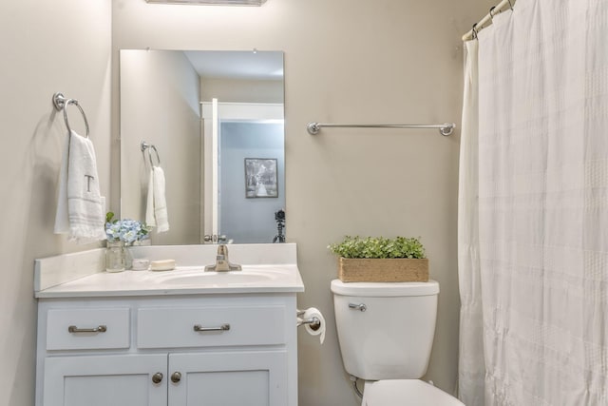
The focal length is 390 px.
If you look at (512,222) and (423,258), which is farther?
(423,258)

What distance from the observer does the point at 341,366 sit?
1.81 meters

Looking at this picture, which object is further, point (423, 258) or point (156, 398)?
point (423, 258)

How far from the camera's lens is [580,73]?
1051 millimetres

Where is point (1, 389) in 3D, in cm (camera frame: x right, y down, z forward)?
(-86, 53, 110)

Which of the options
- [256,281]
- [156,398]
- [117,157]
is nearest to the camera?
[156,398]

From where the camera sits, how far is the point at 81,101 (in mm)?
1533

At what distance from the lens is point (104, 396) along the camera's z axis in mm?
1219

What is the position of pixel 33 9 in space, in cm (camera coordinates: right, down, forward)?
(-86, -62, 124)

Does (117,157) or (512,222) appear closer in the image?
(512,222)

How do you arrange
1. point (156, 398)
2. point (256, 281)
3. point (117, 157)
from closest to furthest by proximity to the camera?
point (156, 398) → point (256, 281) → point (117, 157)

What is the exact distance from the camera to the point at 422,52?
6.15ft

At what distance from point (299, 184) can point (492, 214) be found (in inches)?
32.8

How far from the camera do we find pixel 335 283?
1.67 m

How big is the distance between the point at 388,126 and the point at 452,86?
0.38 m

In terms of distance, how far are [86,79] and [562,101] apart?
171 cm

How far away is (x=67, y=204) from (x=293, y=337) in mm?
866

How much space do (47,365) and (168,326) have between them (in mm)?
389

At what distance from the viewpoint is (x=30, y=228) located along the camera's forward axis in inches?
48.5

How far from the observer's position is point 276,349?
1260 mm

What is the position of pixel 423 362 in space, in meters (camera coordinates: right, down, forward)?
(0.50, 0.66, 1.61)

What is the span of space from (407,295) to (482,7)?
1.45 metres

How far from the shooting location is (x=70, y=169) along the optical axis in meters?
1.30
